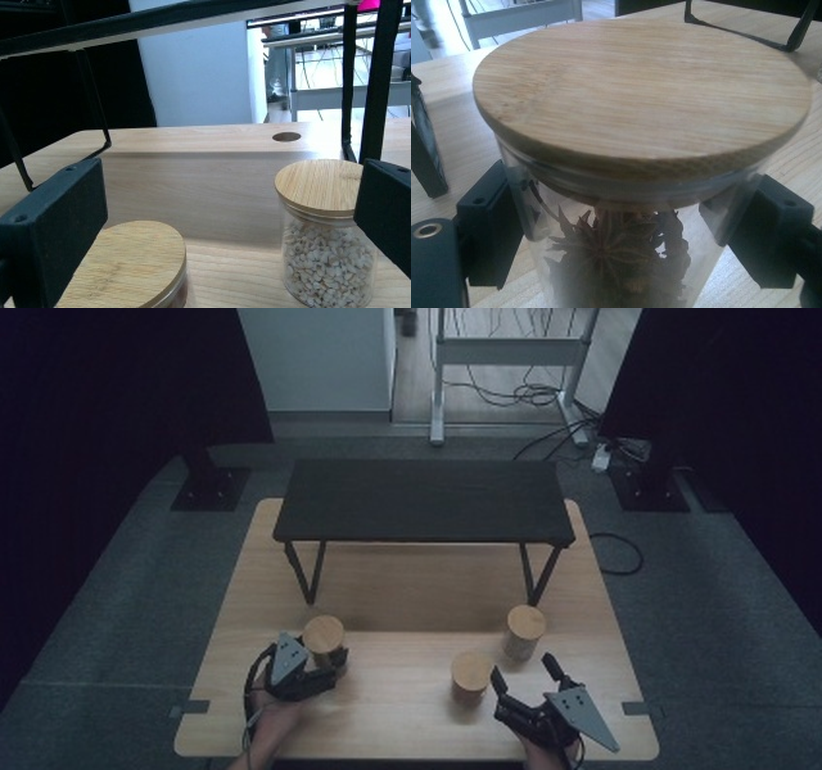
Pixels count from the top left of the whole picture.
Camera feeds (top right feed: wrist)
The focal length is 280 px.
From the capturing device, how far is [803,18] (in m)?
0.343

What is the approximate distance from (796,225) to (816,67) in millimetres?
308

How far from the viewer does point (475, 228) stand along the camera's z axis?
0.071m

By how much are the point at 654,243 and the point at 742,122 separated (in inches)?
1.27

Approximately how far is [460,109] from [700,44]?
0.795 ft

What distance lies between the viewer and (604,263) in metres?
0.068

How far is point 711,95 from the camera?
6.3 centimetres

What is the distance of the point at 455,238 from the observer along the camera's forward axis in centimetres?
6.4

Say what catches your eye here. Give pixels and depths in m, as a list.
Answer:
- star anise jar (645, 109): 0.058 m

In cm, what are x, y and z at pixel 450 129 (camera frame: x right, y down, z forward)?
(-14.4, -2.1, 22.9)

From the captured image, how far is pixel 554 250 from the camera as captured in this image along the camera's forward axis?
72 mm

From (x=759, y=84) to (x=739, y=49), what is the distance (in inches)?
0.90

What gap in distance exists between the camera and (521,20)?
179.7 cm

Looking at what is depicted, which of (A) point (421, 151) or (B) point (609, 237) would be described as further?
(A) point (421, 151)

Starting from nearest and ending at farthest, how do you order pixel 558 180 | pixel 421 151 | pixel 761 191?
pixel 558 180
pixel 761 191
pixel 421 151

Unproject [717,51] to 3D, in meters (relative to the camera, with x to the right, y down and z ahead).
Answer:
(0.029, -0.030, 0.083)

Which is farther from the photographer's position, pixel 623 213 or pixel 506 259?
pixel 506 259

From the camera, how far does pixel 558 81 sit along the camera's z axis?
0.216 feet
